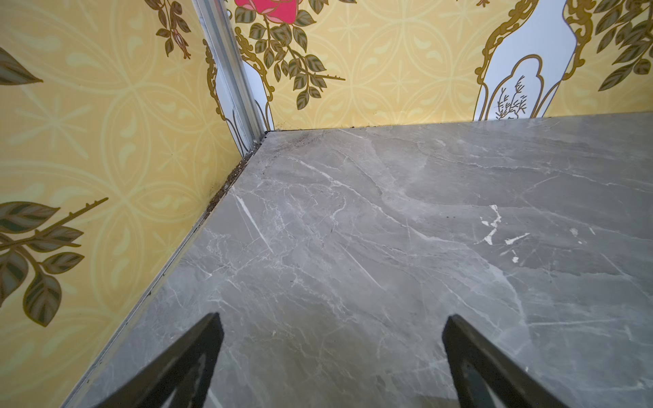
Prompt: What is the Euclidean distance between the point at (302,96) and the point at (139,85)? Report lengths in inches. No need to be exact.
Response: My estimate is 11 inches.

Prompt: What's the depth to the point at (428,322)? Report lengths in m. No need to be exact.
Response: About 0.19 metres from the camera.

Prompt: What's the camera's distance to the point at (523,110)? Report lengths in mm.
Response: Roughly 430 millimetres.

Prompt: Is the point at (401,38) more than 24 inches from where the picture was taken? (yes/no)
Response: no

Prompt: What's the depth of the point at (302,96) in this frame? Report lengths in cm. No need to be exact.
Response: That's 47 centimetres.

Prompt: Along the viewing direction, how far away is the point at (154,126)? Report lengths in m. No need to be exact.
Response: Its depth is about 0.31 metres.

